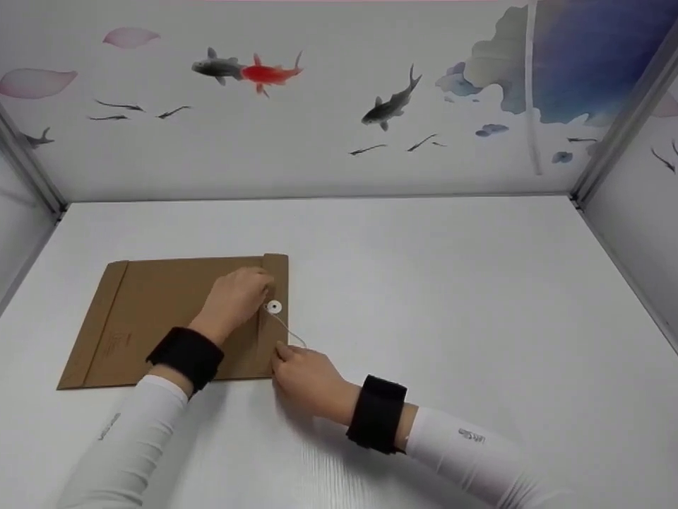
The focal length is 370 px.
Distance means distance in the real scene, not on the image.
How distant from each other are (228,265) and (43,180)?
468 millimetres

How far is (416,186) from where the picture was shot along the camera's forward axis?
0.869 m

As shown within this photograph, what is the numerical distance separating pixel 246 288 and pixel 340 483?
28.3cm

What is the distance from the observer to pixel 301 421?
20.46 inches

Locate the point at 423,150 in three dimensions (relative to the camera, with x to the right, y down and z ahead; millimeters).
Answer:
(183, -223, 811)

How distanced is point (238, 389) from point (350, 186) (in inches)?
19.36

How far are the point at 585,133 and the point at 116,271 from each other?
970 millimetres

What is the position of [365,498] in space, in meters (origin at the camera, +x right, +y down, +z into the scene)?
(0.034, 0.310, 0.478)

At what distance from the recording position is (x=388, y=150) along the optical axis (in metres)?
0.803

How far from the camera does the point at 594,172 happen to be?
84.9cm

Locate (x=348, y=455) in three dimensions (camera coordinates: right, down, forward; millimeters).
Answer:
(12, 263, 493)

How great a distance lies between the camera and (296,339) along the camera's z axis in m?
0.606

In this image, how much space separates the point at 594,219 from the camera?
87.7 centimetres

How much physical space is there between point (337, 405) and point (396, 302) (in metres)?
0.256

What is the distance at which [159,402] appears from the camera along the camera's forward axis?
39.1cm

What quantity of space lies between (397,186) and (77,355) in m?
0.684

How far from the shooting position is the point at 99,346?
1.895 feet

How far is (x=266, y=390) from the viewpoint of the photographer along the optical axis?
551 mm
